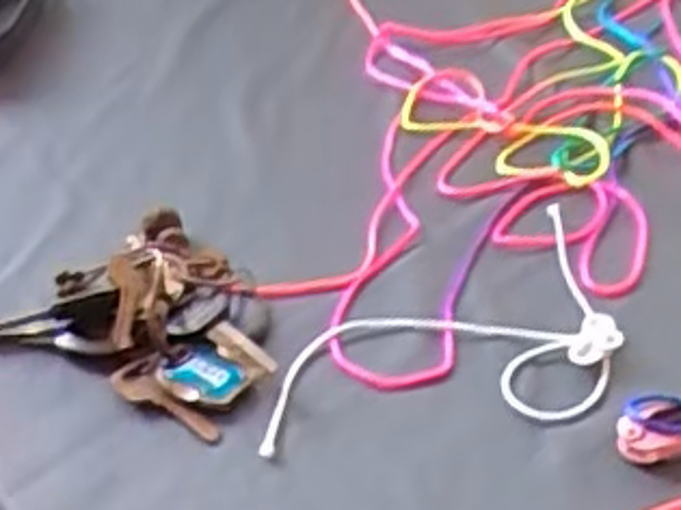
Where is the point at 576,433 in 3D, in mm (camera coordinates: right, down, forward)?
(83, 63, 445)

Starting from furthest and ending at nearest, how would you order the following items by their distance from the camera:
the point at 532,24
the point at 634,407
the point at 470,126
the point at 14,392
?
the point at 532,24
the point at 470,126
the point at 14,392
the point at 634,407

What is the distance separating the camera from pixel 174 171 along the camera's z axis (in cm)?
59.8

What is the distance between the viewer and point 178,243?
21.59 inches

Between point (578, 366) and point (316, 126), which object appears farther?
point (316, 126)

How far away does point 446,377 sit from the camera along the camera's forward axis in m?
0.478

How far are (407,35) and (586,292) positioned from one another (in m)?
0.226

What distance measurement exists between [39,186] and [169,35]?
172 millimetres

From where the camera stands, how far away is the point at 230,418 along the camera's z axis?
0.471m

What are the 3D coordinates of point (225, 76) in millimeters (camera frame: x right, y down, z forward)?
(-62, -97, 684)

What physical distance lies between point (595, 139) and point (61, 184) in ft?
0.824

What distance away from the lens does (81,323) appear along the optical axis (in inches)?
20.54

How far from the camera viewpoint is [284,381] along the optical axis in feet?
1.564

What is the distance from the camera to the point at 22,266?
0.561 m

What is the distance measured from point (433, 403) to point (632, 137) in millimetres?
181

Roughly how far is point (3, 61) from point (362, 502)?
40.1cm

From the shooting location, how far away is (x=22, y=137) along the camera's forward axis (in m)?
0.648

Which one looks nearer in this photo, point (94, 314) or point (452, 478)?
point (452, 478)

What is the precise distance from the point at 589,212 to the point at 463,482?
15.3 cm

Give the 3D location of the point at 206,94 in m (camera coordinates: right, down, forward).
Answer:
(-0.072, -0.086, 0.674)

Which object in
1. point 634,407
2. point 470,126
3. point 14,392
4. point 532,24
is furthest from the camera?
point 532,24

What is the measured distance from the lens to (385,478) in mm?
440

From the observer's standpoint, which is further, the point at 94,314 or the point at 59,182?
the point at 59,182
